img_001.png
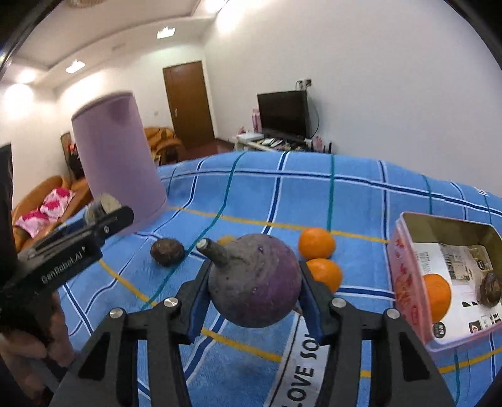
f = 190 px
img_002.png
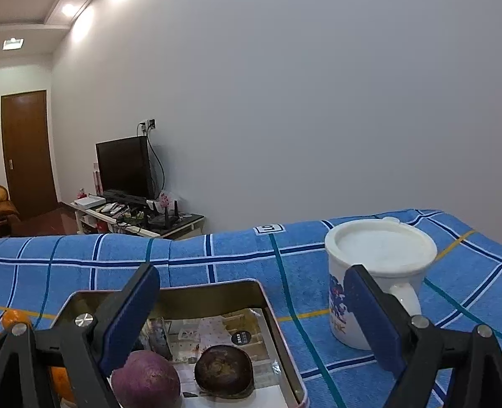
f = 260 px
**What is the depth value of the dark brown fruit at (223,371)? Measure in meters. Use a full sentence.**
Relative to the camera, the dark brown fruit at (223,371) sits at a depth of 0.156 m.

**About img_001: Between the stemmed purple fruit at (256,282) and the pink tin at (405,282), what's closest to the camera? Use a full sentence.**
From the camera's viewpoint, the closer of the stemmed purple fruit at (256,282) and the pink tin at (405,282) is the stemmed purple fruit.

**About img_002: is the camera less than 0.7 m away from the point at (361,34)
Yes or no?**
no

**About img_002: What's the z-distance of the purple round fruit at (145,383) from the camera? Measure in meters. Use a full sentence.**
The z-distance from the camera to the purple round fruit at (145,383) is 0.127 m.

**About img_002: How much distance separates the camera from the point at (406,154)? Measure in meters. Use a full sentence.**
The camera depth at the point at (406,154) is 0.910 m.

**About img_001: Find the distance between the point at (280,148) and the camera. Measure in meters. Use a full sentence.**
Measured from the camera, the point at (280,148) is 1.650 m away.

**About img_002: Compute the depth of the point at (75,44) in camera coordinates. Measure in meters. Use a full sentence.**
The estimated depth of the point at (75,44) from the camera is 2.297 m.

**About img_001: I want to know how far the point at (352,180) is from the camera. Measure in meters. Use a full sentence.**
The distance between the camera and the point at (352,180) comes out to 0.238 m.

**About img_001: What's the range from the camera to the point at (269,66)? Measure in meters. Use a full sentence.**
The estimated depth of the point at (269,66) from the camera is 1.695 m.

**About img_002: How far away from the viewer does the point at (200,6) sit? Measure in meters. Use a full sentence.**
By my estimate, the point at (200,6) is 1.244 m from the camera.

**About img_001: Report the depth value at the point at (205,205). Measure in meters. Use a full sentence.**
The point at (205,205) is at a depth of 0.309 m.

